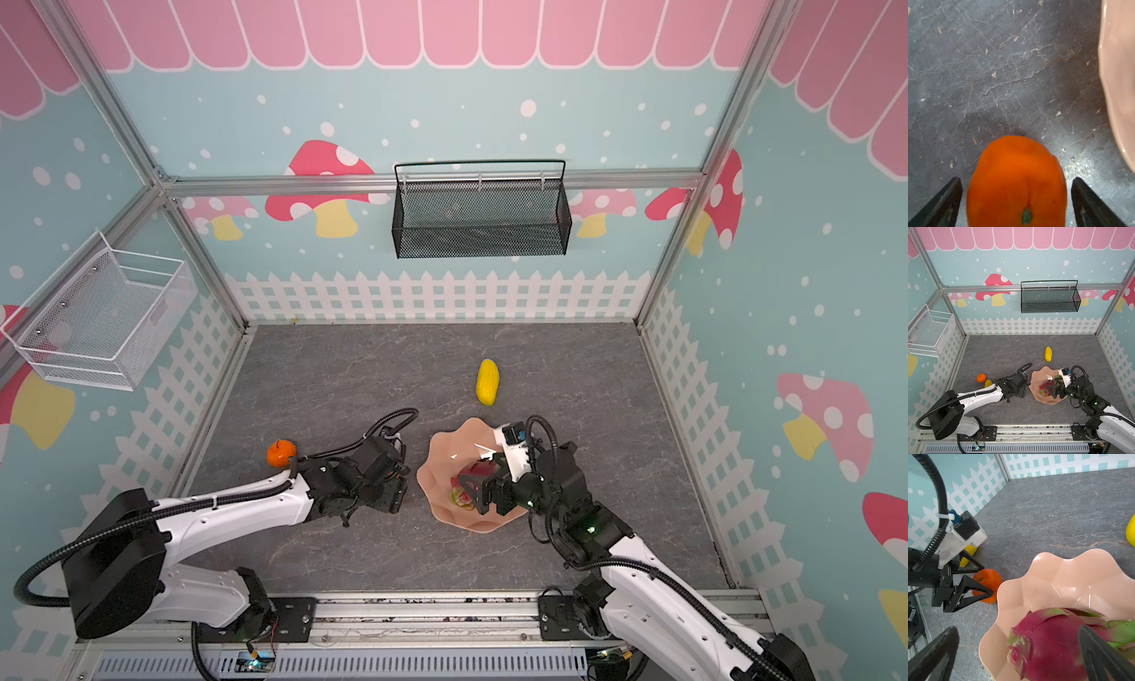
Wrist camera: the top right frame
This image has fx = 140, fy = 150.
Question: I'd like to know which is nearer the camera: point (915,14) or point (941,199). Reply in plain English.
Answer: For point (915,14) versus point (941,199), closer to the camera is point (941,199).

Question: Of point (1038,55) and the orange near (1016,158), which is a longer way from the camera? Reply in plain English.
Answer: Looking at point (1038,55) and the orange near (1016,158), the one further back is point (1038,55).

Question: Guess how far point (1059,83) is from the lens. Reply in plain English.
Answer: In camera coordinates, point (1059,83) has a depth of 14.8cm.

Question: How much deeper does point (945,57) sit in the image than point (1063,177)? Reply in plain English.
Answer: Point (945,57) sits deeper in the scene than point (1063,177), by 4.4cm.

